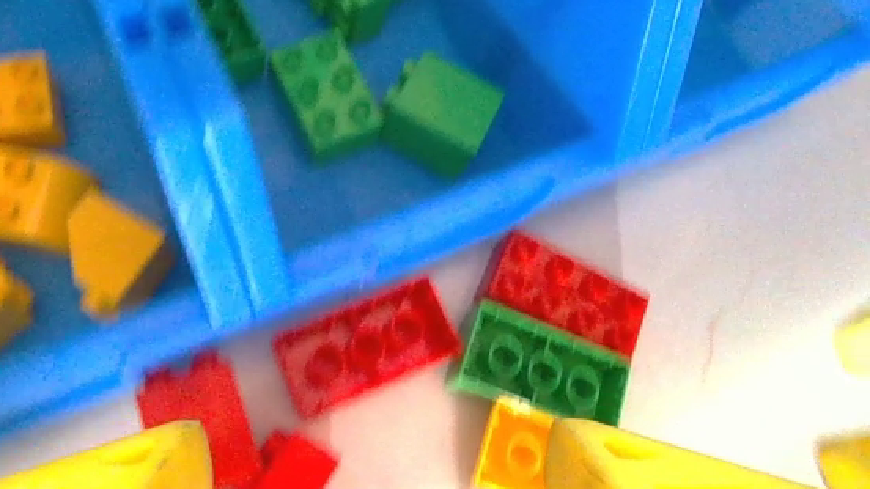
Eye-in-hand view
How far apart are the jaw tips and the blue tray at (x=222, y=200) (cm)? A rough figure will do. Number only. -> 8
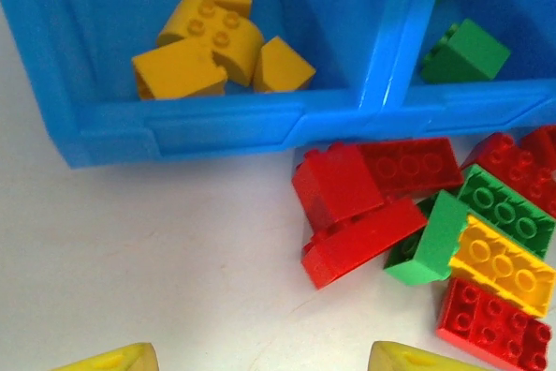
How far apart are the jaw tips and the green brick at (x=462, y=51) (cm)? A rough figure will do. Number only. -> 24
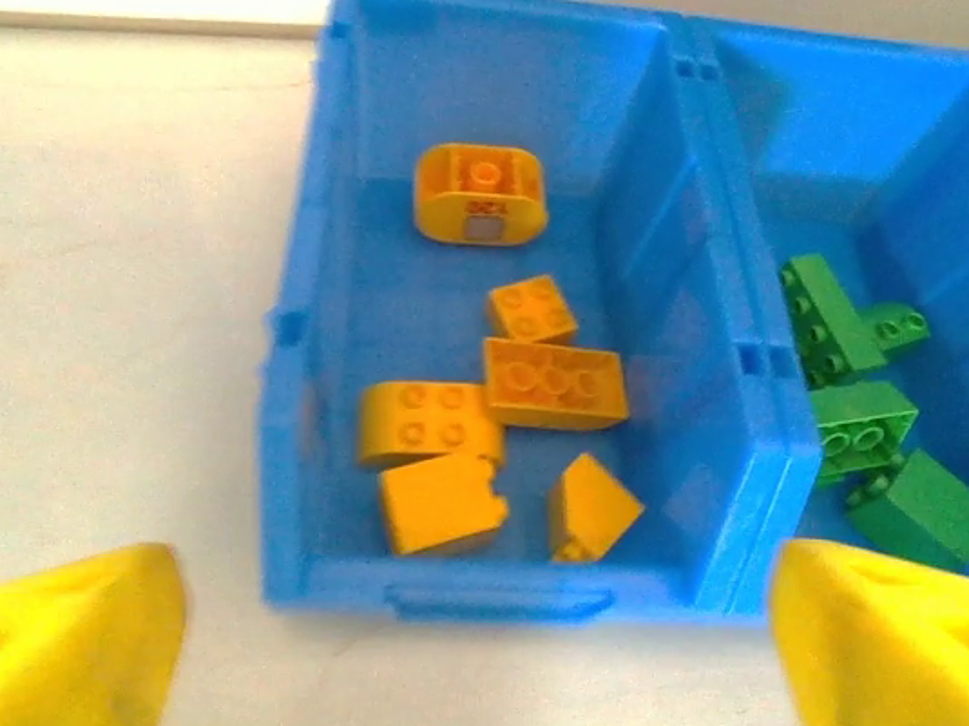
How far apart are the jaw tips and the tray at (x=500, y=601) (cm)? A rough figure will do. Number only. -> 15
